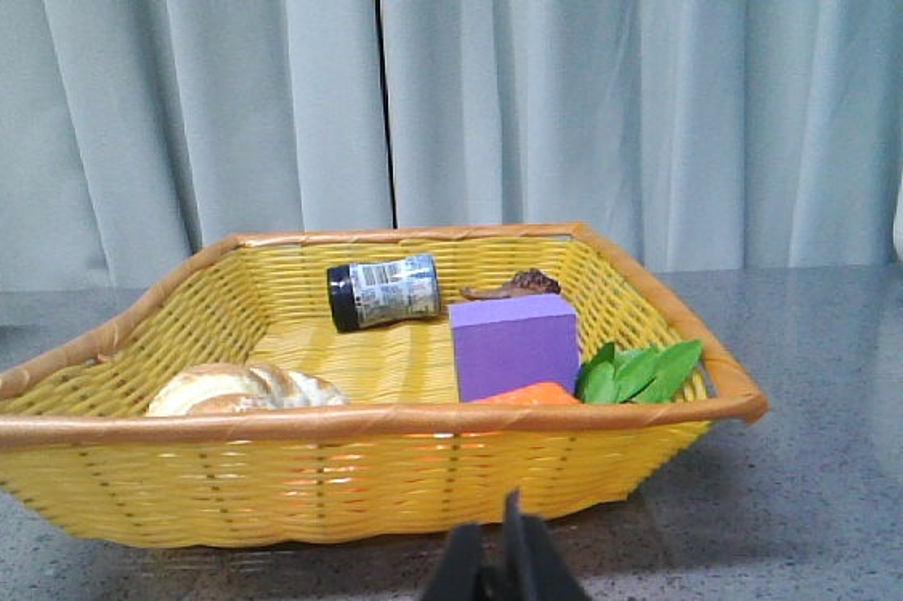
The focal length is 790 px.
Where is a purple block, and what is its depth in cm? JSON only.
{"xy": [512, 343], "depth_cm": 36.8}
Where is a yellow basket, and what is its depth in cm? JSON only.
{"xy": [401, 460], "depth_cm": 27.0}
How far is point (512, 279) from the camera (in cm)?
56.5
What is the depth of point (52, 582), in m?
0.31
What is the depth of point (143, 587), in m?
0.30
